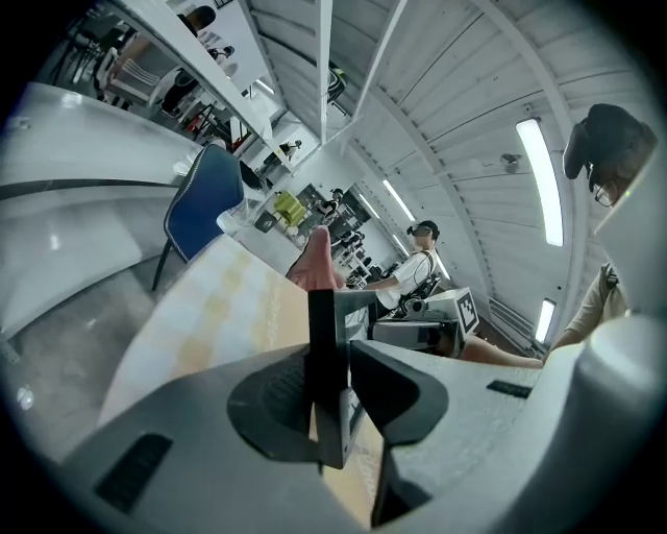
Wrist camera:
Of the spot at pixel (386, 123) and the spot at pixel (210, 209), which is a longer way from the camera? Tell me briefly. The spot at pixel (386, 123) is further.
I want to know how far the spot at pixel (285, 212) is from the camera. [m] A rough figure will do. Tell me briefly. The spot at pixel (285, 212) sits about 3.1m away.
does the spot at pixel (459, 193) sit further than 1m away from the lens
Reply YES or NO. YES.
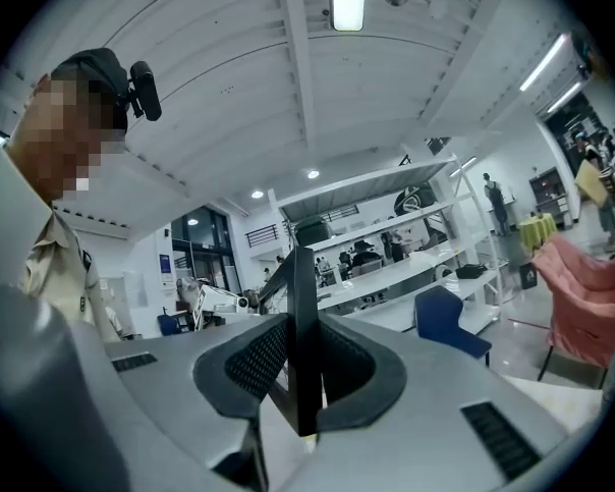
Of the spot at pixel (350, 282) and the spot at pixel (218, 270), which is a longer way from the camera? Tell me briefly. The spot at pixel (218, 270) is further.
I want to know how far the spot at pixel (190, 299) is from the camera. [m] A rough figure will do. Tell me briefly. The spot at pixel (190, 299) sits about 3.4m away.
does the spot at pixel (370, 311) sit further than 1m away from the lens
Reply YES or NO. YES.
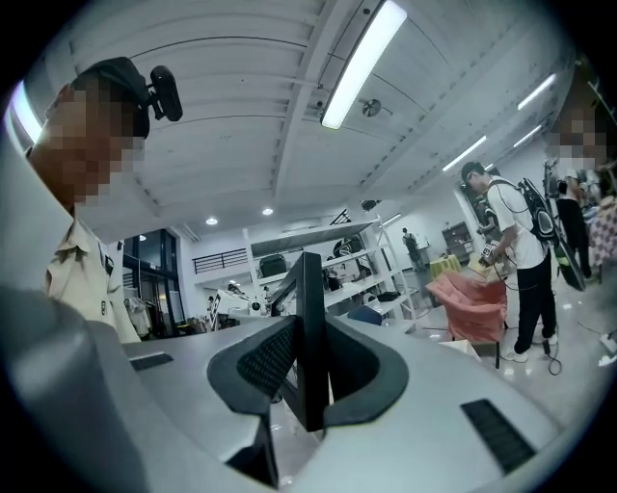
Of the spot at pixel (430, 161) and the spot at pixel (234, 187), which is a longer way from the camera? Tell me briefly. The spot at pixel (430, 161) is further.
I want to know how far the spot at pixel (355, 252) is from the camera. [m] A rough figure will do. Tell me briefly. The spot at pixel (355, 252) sits about 1.9m away.
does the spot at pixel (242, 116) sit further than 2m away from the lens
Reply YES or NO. NO.
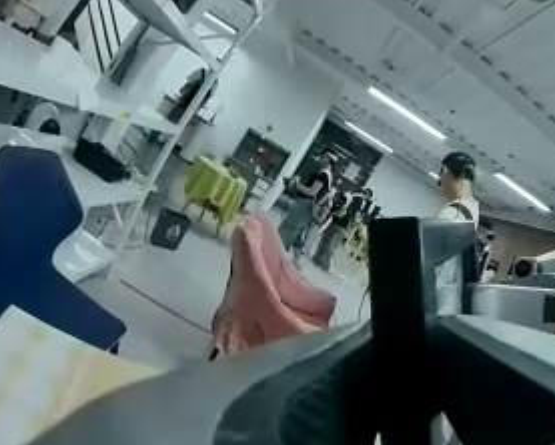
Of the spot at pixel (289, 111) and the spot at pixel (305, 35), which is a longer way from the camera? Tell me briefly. The spot at pixel (289, 111) is further.
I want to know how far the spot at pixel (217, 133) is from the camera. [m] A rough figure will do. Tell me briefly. The spot at pixel (217, 133) sits about 5.4m away.
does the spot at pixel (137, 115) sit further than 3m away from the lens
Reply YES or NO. NO.
